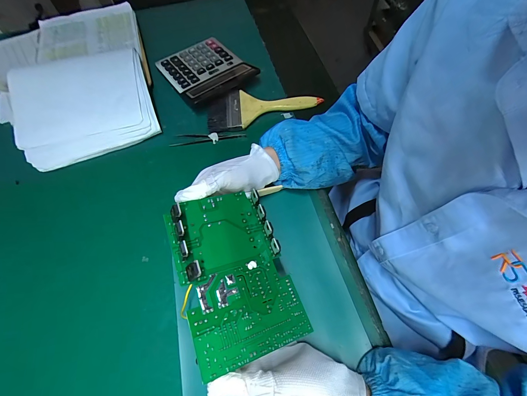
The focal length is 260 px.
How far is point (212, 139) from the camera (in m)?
0.45
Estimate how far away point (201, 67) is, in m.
0.51
